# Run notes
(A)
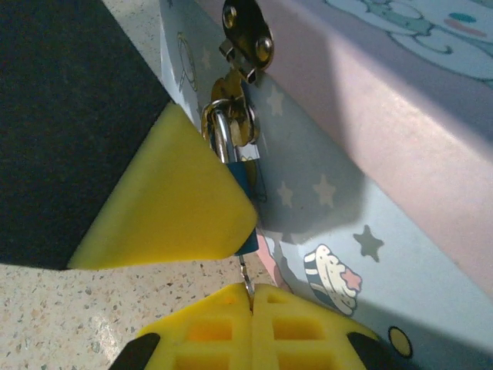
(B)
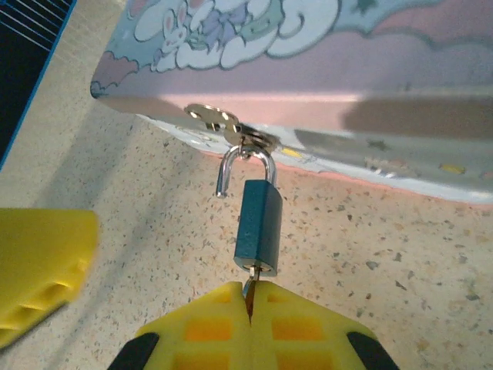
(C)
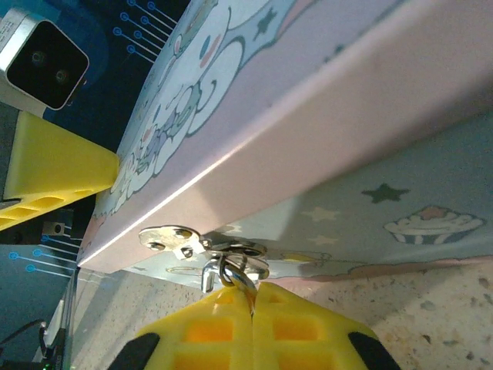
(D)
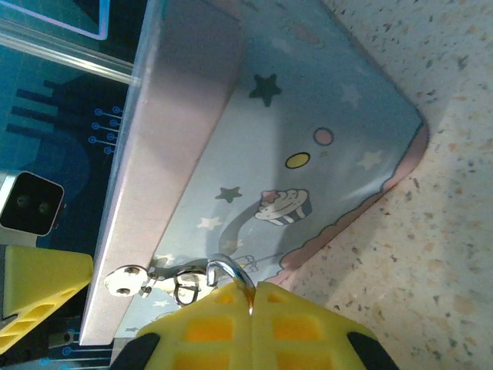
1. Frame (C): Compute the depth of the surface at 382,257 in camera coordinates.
8 cm.
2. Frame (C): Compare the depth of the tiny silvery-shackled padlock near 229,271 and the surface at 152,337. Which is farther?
The tiny silvery-shackled padlock near 229,271.
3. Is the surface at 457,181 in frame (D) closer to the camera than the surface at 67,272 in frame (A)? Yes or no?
Yes.
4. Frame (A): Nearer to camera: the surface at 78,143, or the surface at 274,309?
The surface at 78,143.
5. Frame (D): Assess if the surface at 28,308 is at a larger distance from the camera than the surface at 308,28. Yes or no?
Yes.
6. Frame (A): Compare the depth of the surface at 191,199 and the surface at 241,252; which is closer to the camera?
The surface at 191,199.
